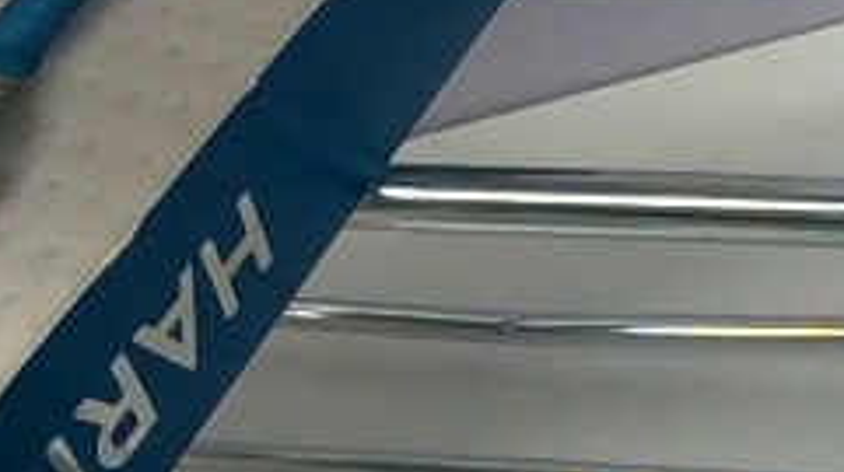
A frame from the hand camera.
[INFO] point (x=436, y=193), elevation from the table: 19 centimetres
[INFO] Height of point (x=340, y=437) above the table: 0 centimetres
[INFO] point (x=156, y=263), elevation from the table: 21 centimetres
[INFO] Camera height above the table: 33 centimetres
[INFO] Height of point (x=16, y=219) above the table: 22 centimetres
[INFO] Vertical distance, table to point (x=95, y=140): 22 centimetres
